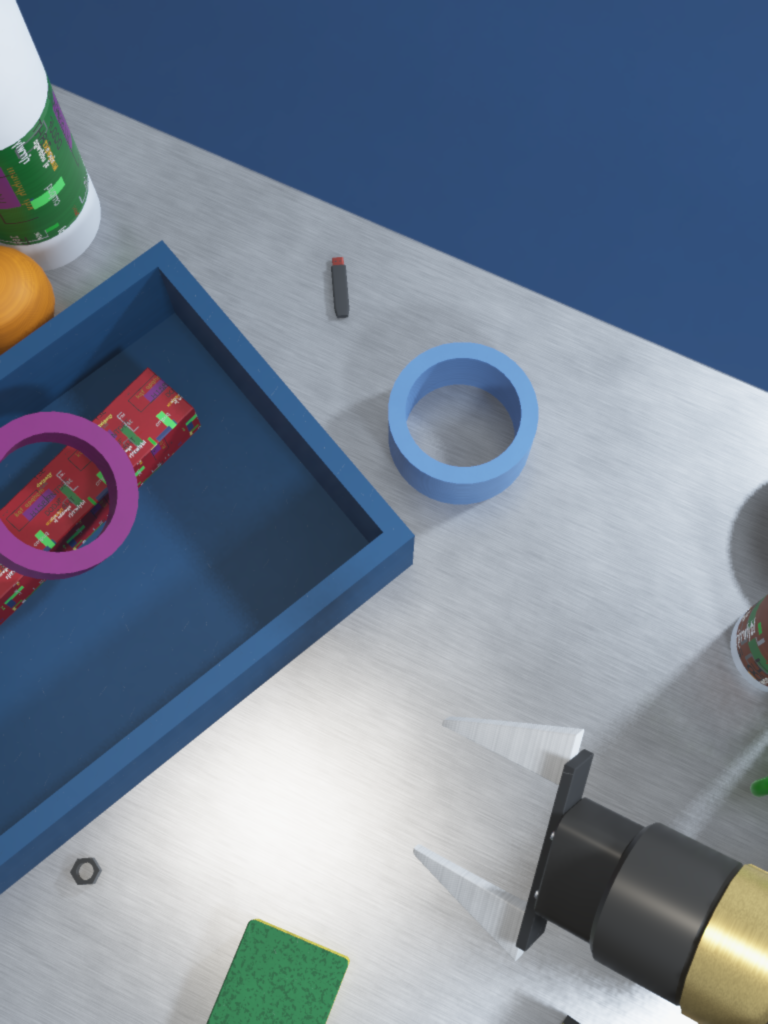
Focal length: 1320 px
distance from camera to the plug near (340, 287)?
0.935 metres
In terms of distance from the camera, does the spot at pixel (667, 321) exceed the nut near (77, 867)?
Yes
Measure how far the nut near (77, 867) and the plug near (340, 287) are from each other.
0.427 metres
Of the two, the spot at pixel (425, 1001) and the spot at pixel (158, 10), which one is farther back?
The spot at pixel (158, 10)
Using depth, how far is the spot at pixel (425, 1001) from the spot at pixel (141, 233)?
0.558 metres
